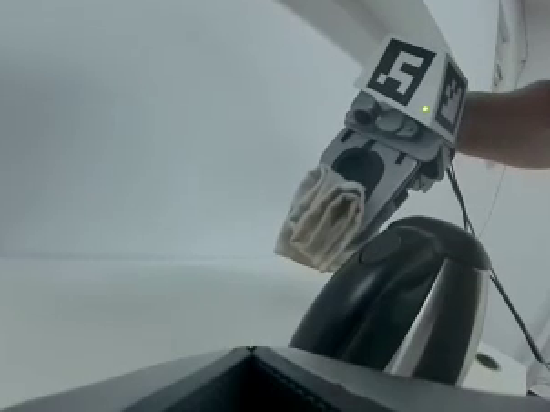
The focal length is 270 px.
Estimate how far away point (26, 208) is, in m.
0.335
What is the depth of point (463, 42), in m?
0.649
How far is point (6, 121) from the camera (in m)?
0.282
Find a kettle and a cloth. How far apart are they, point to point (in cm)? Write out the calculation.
Kettle: at (405, 301), depth ~ 15.1 cm
Cloth: at (330, 210), depth ~ 21.8 cm
Offset across the image ~ 6.5 cm
Depth offset = 21.8 - 15.1 = 6.7 cm
Total distance = sqrt(offset across the image**2 + depth offset**2) = sqrt(6.5**2 + 6.7**2) = 9.3 cm
